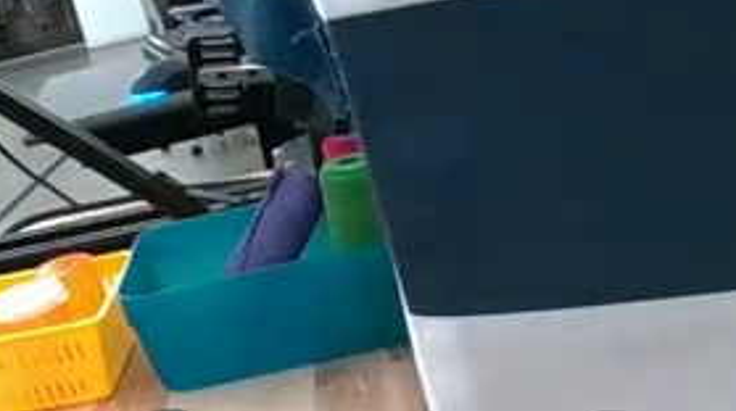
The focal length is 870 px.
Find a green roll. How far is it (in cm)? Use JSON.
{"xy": [346, 188], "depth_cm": 47.5}
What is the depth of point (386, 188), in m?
0.169
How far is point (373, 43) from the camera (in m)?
0.154
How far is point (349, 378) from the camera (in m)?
0.486
